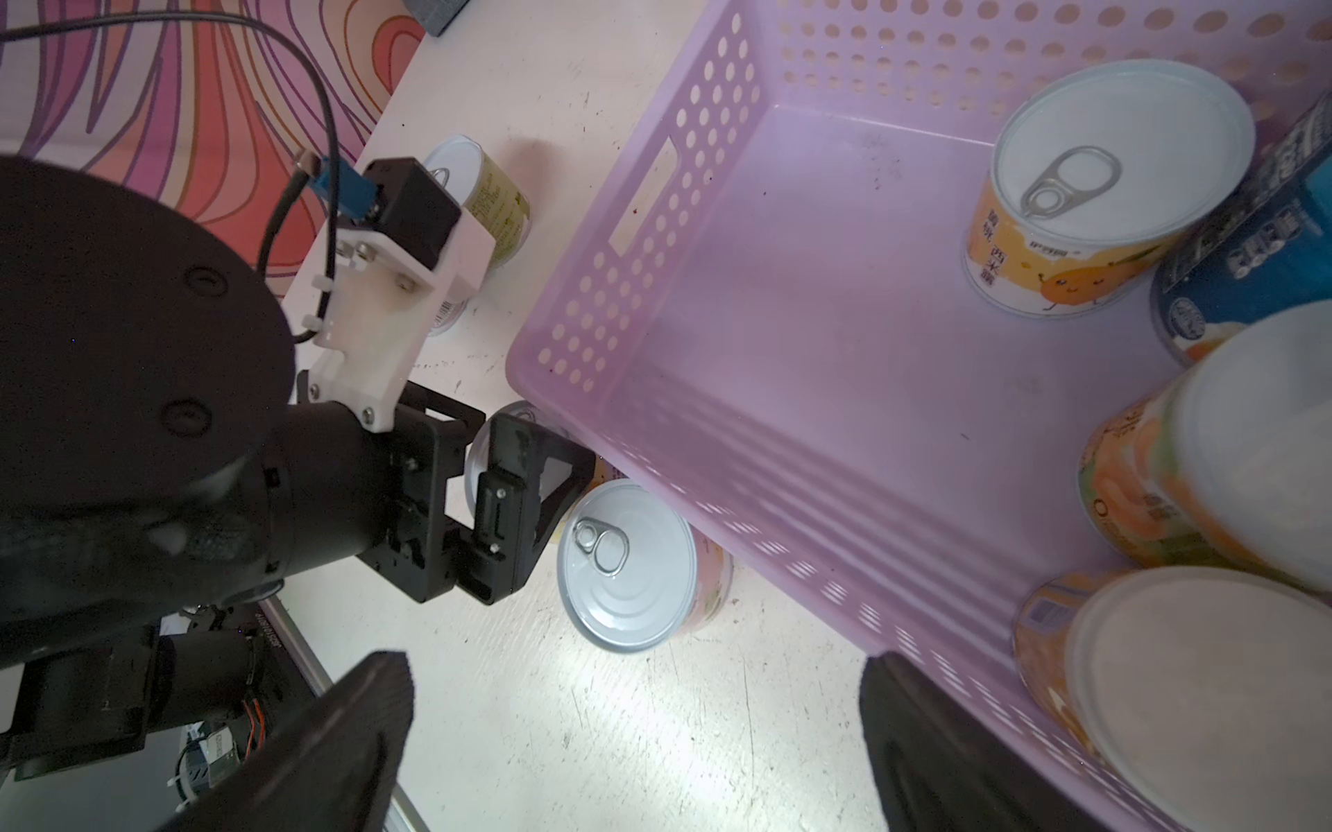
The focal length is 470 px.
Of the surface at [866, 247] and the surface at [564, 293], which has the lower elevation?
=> The surface at [866, 247].
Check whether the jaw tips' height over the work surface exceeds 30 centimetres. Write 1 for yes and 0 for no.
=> 0.
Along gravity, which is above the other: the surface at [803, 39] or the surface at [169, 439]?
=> The surface at [169, 439].
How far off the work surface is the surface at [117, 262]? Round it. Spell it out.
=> Twenty-five centimetres.
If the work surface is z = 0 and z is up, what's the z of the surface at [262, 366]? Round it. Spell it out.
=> Twenty-two centimetres.
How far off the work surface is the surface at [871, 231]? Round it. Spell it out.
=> Zero centimetres.
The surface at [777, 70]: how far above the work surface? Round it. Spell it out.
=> Three centimetres.
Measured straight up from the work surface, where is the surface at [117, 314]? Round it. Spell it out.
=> Twenty-four centimetres.
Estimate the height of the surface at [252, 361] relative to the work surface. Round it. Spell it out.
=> Twenty-three centimetres.
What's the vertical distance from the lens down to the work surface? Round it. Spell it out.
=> Twenty-seven centimetres.
